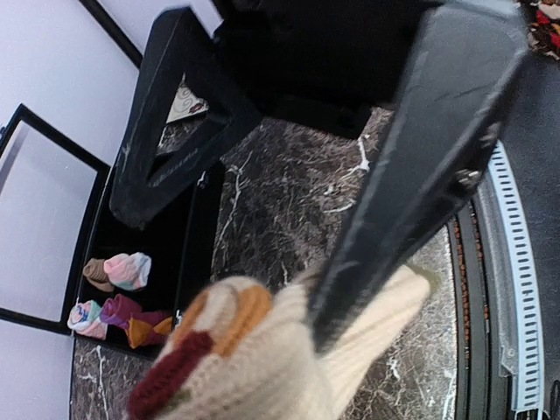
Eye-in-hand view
**Please tell me the depth of pixel (50, 276) as seen from the camera.**
approximately 48.9 centimeters

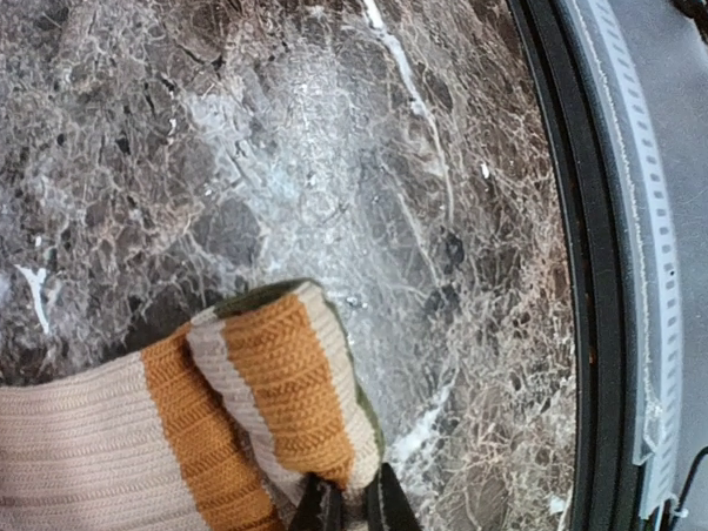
**Please tell me the depth of pixel (379, 365) as seen from the camera.**
approximately 11.0 centimeters

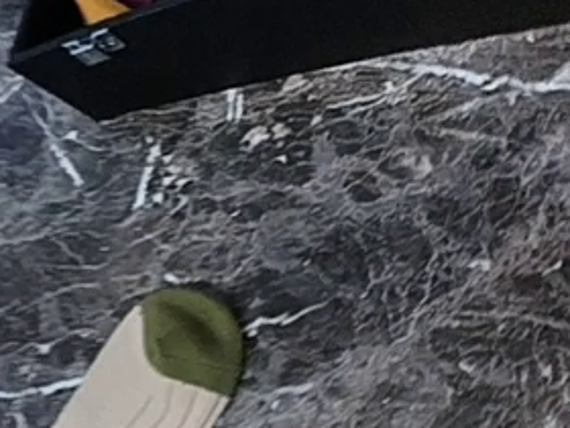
**Please tell me the depth of pixel (351, 11) as seen from the camera.**
approximately 30.0 centimeters

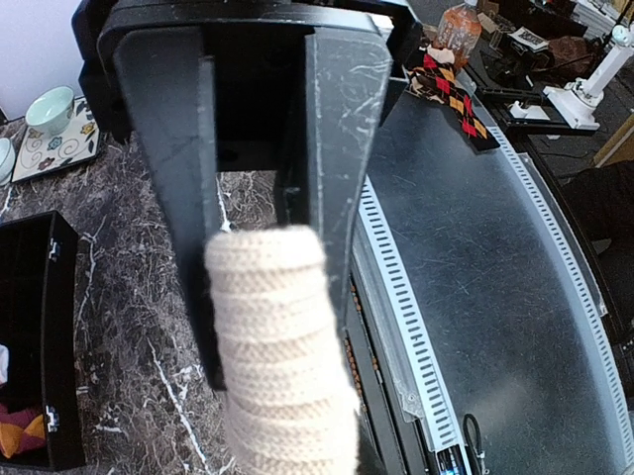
**Please tell me the depth of pixel (57, 411) as seen from the camera.**
approximately 29.5 centimeters

